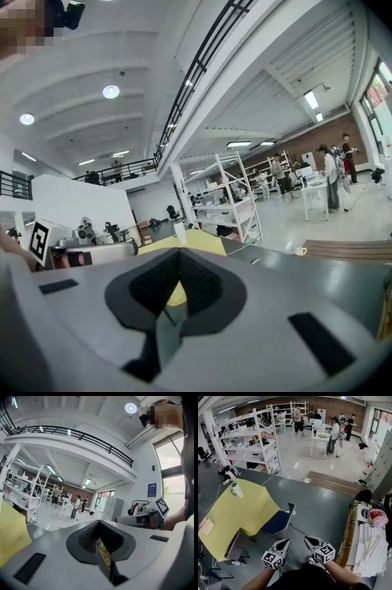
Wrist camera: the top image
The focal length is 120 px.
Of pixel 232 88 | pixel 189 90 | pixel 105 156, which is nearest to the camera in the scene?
pixel 232 88

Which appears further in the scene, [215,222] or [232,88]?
[215,222]

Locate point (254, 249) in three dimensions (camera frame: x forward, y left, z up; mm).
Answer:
(1816, -1013, -905)

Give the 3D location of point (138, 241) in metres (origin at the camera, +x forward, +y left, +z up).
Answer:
(3.455, 1.912, -1.568)

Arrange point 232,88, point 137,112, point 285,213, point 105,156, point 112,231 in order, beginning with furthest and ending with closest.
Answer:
point 105,156 > point 137,112 > point 285,213 > point 112,231 > point 232,88

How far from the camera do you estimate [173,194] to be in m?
7.52

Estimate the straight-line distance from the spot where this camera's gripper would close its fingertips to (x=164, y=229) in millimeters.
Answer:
5550

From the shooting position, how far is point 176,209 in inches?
297.03

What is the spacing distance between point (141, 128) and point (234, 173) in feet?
22.16

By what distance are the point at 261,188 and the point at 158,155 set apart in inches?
222.27

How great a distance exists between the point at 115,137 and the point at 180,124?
6475 mm

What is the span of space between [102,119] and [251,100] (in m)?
6.76

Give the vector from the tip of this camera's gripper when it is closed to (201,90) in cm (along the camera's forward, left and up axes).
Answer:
(135.7, -16.8, 175.7)

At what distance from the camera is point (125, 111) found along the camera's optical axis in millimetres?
4554

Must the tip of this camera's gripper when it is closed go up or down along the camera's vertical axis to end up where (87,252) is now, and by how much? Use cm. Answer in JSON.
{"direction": "down", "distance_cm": 2.9}

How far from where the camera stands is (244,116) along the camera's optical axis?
102.25 inches

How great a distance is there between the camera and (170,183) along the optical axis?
7.47m

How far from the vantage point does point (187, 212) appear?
12.805ft

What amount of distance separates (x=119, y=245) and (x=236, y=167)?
748.2cm

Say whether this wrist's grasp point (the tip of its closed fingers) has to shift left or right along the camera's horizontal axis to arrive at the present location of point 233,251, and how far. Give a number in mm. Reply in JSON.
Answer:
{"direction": "right", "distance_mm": 706}

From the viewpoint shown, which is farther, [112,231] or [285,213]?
[285,213]

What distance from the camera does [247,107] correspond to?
2201 mm

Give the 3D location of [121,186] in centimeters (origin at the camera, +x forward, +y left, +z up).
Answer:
(488.2, 356.3, 44.6)

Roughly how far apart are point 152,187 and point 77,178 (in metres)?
4.30

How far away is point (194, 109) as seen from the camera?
184.9cm

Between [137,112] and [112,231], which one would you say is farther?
[137,112]

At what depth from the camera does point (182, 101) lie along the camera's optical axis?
262.5 centimetres
